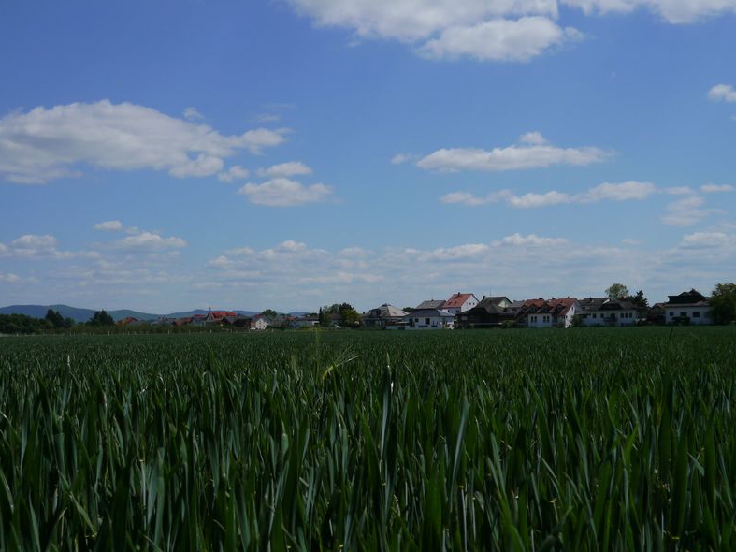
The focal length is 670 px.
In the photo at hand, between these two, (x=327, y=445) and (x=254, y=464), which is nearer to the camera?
(x=254, y=464)

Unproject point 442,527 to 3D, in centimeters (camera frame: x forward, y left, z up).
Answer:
(177, -20, -67)

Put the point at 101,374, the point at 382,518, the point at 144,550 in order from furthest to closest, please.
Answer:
the point at 101,374
the point at 382,518
the point at 144,550

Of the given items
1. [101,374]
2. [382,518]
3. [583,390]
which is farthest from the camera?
[101,374]

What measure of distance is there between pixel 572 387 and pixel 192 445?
3.31 m

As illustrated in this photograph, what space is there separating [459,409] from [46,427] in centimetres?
194

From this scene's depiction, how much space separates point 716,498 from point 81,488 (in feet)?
6.67

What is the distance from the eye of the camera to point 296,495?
1836 millimetres

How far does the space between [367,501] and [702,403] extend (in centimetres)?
221

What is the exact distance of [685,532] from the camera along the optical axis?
194 cm

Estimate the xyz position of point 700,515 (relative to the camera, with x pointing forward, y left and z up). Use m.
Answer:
(1.97, -0.97, -0.70)

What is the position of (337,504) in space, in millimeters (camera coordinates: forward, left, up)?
(2099, 98, -722)

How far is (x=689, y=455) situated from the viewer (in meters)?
2.53

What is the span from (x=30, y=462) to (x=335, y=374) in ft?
8.48

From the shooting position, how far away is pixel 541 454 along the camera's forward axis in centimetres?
271

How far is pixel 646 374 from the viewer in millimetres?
6205

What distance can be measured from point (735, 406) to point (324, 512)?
3.19m

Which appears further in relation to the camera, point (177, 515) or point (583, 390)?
point (583, 390)

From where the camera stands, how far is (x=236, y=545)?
1.43 meters

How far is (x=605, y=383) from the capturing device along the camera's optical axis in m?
4.73

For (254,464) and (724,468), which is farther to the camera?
(724,468)

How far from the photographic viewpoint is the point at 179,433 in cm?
267

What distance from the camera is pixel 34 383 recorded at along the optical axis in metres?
4.98
